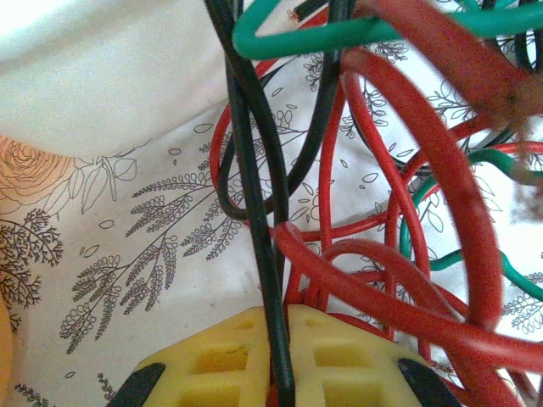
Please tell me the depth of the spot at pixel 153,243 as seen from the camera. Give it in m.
about 0.111 m
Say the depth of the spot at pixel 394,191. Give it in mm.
about 89 mm
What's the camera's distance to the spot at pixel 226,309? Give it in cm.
about 10.3 cm
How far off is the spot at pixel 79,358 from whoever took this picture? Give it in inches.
about 4.2 in
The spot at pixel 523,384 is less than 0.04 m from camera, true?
no
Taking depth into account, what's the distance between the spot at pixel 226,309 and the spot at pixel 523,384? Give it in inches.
about 3.2 in
